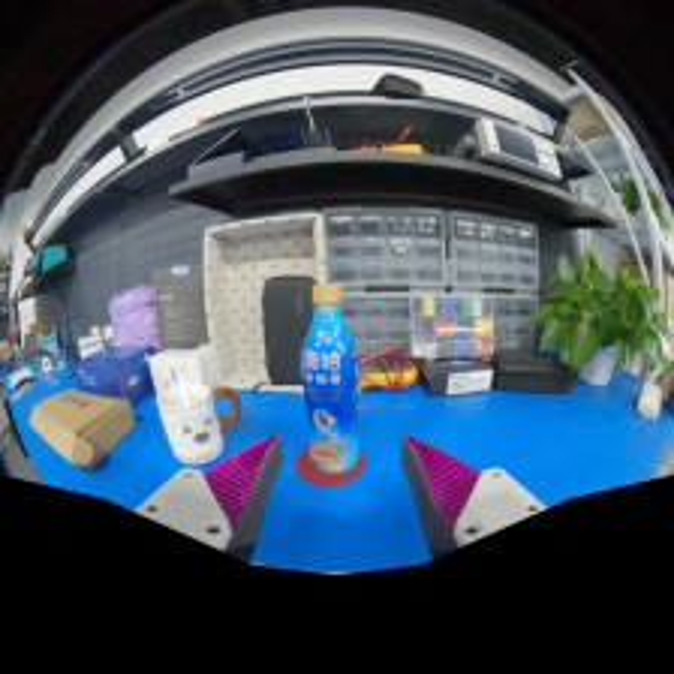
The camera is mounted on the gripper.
Depth check: is the surface at (209, 419) in front of the blue bottle from the camera's point of view? Return a boolean. (Use "NOT_FOUND" if it's out of view.)
False
How far is the surface at (497, 431) from where the picture was taken?
About 33.9 cm.
Does the photo show a dark box? Return a boolean.
True
How far is the blue table at (513, 437) to the surface at (362, 443)? (Use "NOT_FOUND" if it's out of view.)
About 23.8 cm.
Going by depth from the camera, is the round red coaster the nearer one relative to the surface at (410, 148)? Return a boolean. (Use "NOT_FOUND" if it's out of view.)
True
